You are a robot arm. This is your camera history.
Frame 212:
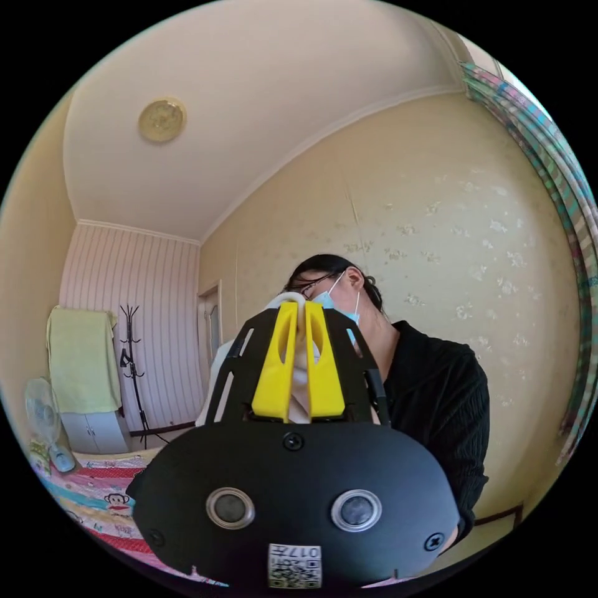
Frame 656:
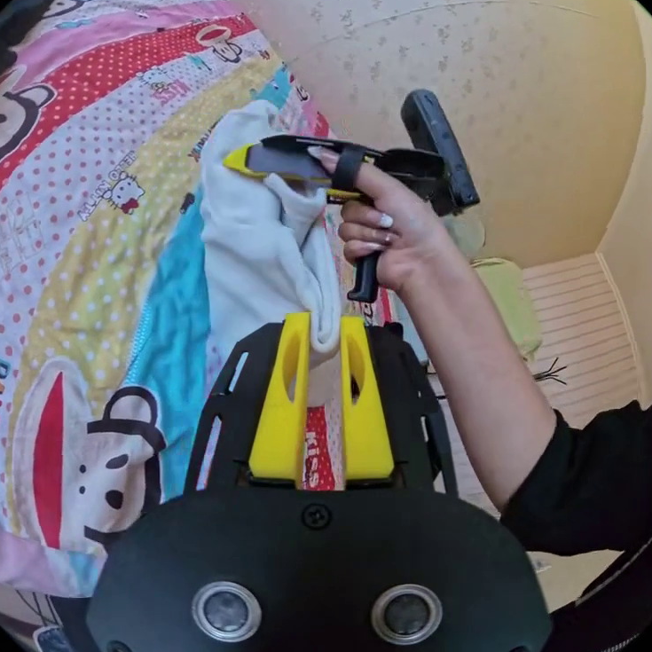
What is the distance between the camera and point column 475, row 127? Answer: about 108.6 centimetres
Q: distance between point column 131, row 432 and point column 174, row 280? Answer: about 22.3 centimetres
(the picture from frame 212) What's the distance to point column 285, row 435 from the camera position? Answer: about 4.8 centimetres
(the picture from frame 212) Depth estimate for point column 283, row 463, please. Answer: about 4.0 centimetres
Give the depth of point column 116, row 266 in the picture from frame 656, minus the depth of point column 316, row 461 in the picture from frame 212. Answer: 21.1 centimetres
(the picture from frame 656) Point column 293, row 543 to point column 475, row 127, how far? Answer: about 189.5 centimetres
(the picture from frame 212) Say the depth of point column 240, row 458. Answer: about 4.0 centimetres
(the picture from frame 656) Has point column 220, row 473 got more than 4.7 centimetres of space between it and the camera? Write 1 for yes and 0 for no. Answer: 1
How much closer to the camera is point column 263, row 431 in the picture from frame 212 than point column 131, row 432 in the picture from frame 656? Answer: 17.7 centimetres
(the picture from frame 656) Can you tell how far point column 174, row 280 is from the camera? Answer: about 33.4 centimetres
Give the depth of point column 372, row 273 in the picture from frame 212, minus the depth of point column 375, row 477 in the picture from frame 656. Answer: 73.6 centimetres
